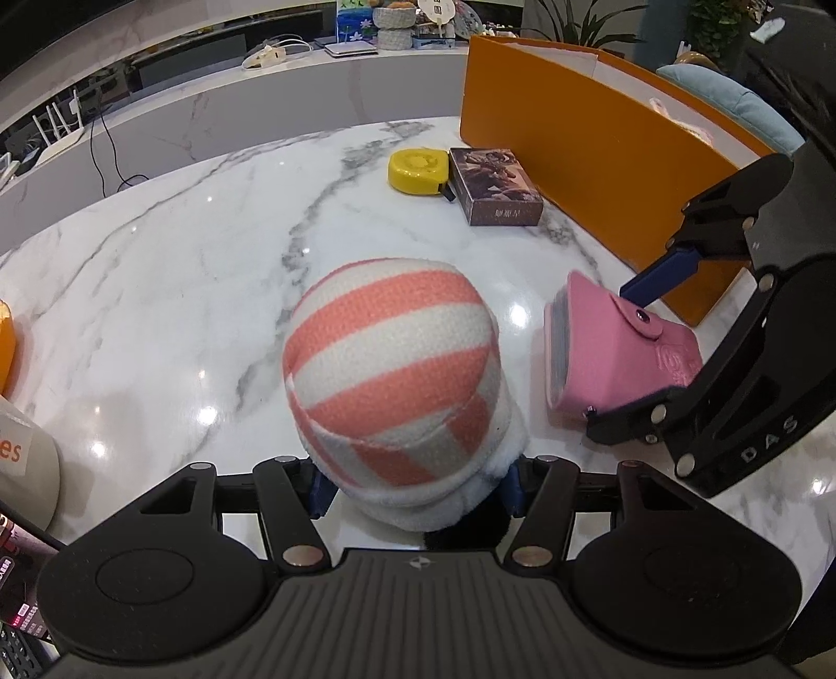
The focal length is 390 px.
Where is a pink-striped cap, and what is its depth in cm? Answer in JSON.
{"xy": [402, 404], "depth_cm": 7.4}
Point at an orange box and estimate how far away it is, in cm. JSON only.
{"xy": [619, 166], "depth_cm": 22.8}
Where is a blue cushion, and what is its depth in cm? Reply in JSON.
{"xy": [698, 76], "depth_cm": 52.0}
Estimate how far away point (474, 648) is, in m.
0.04
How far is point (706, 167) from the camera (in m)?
0.17
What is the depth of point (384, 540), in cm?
15.5
